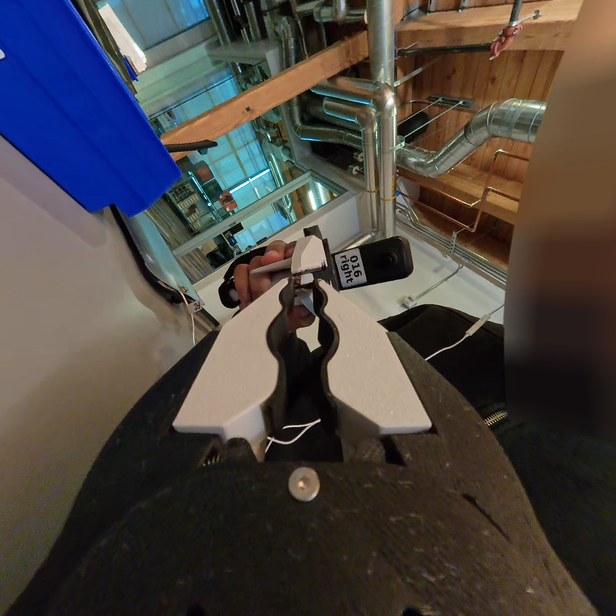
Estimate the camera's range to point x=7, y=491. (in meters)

Roughly 0.087 meters from the viewpoint.

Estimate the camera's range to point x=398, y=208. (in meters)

Roughly 3.424 meters from the viewpoint.

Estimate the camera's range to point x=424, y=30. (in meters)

Roughly 2.140 meters from the viewpoint.

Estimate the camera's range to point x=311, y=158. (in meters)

Roughly 4.196 meters from the viewpoint.

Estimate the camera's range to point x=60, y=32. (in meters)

Roughly 0.182 meters from the viewpoint.

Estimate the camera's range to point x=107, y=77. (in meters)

Roughly 0.205 meters from the viewpoint.

